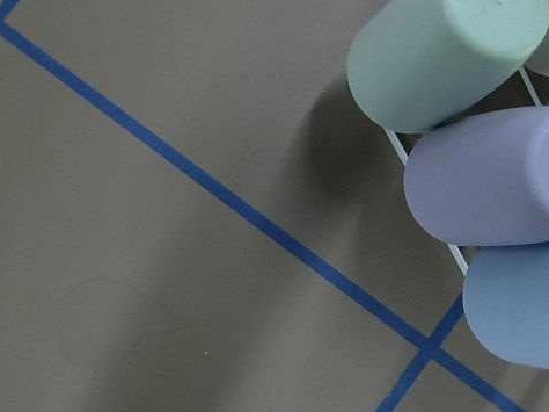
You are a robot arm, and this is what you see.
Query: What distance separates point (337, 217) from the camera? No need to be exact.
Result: The distance between the lens and point (337, 217) is 15 in.
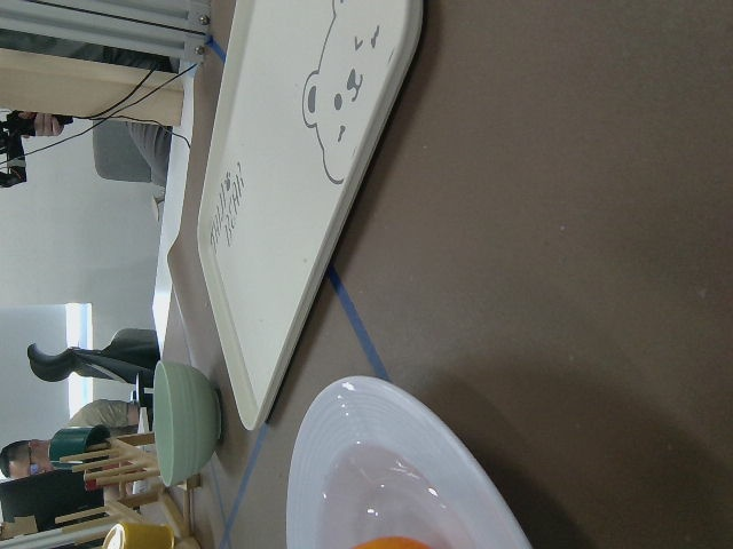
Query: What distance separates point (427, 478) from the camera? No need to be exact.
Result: The distance between the lens and point (427, 478) is 8 in.
